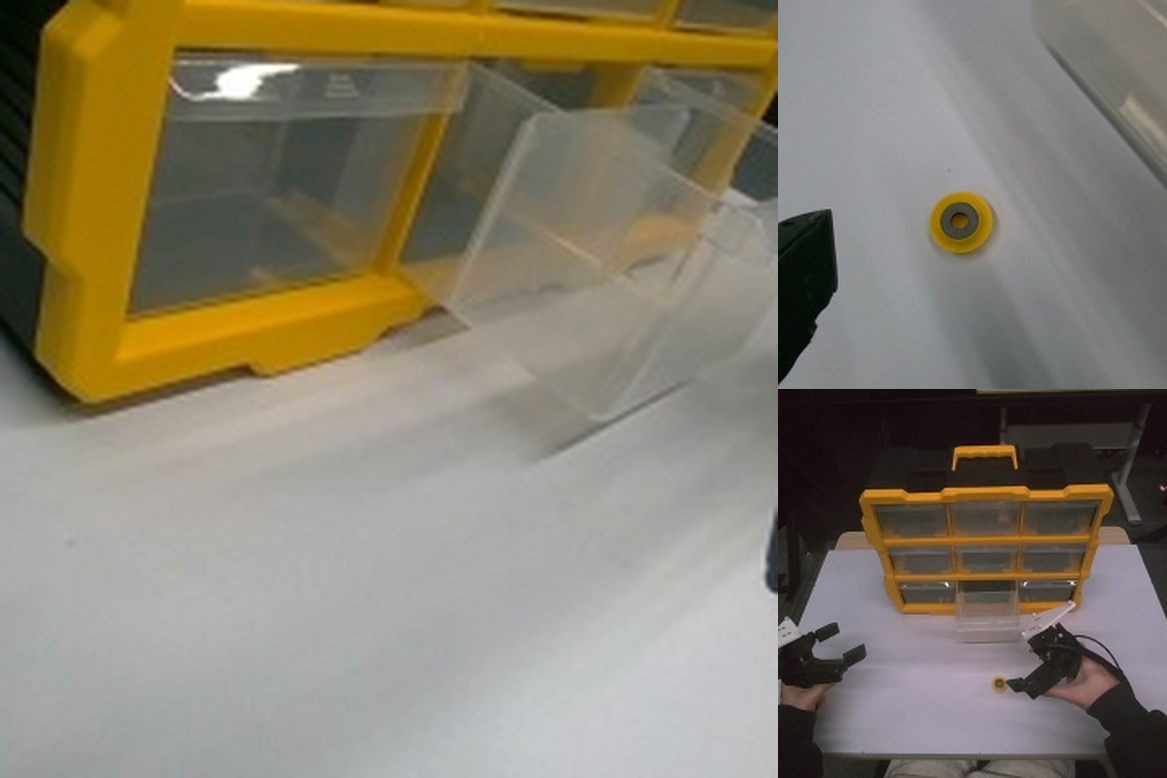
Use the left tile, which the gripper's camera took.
- dist the spot at <203, 469> to the pulled-out drawer @ <666, 259> in inches? Just the number.
= 5.8
- how far apart the organiser @ <220, 139> and the spot at <231, 457>
In inches, please. Just the number.
= 3.6
- Please determine how far apart the spot at <336, 594> and the spot at <377, 236> are. In inches, please. Just the number.
= 5.3
- What depth does the camera see the spot at <1, 501> at in inches? Just the number.
= 8.4
